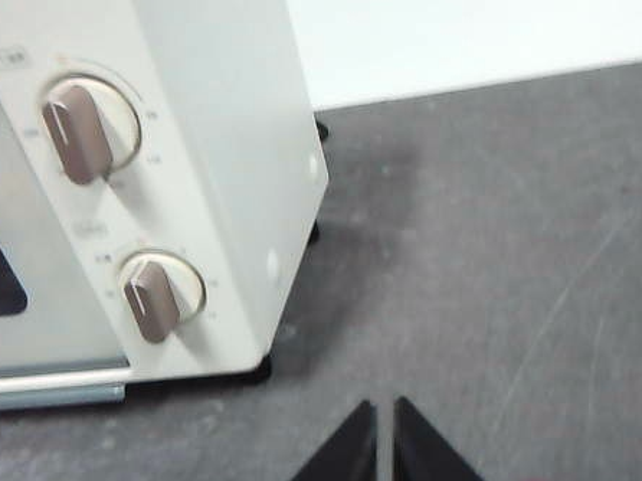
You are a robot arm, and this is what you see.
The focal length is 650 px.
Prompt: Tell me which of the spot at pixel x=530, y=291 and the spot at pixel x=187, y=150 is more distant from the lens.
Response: the spot at pixel x=530, y=291

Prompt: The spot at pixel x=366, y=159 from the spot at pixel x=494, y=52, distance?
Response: 20.6 cm

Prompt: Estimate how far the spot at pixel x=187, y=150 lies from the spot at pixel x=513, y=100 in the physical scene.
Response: 45.9 cm

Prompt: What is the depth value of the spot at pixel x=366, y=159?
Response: 57.5 cm

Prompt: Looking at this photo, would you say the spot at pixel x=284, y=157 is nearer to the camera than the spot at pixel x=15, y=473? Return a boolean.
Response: false

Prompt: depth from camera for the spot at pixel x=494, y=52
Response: 66.6 cm

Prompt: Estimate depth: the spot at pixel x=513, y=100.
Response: 62.9 cm

